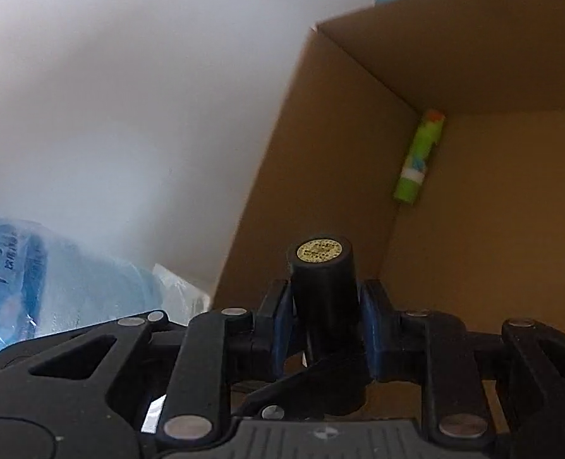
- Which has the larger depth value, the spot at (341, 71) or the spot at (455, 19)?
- the spot at (341, 71)
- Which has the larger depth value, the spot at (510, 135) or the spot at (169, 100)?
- the spot at (169, 100)
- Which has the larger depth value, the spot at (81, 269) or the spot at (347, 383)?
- the spot at (81, 269)
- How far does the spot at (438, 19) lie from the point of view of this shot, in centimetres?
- approx. 19.3cm
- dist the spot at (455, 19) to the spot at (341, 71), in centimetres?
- approx. 8.0cm
